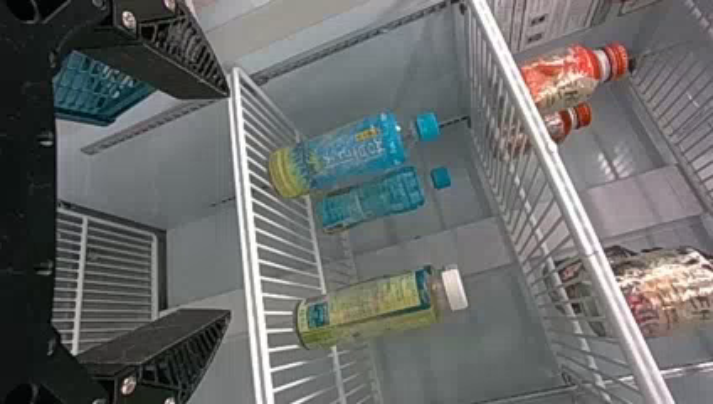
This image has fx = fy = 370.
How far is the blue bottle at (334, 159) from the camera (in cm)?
43.0
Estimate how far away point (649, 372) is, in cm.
23.6
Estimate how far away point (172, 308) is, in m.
0.79
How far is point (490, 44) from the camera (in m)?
0.34
